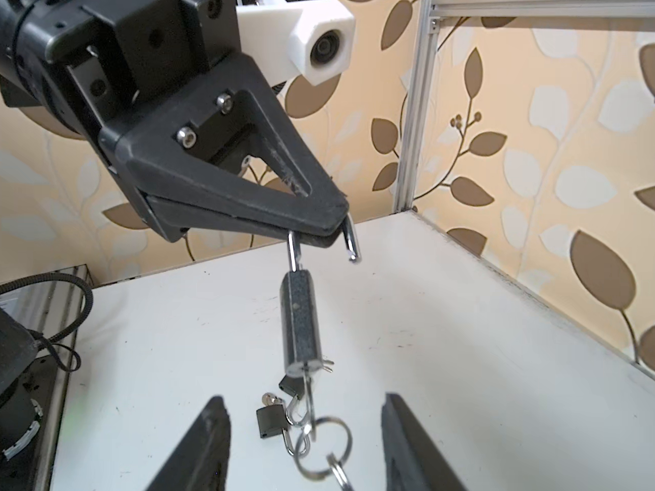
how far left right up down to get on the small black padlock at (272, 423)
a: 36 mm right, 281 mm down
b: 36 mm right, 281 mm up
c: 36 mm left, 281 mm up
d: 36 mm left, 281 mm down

d

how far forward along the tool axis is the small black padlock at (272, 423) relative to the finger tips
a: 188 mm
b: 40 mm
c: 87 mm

a

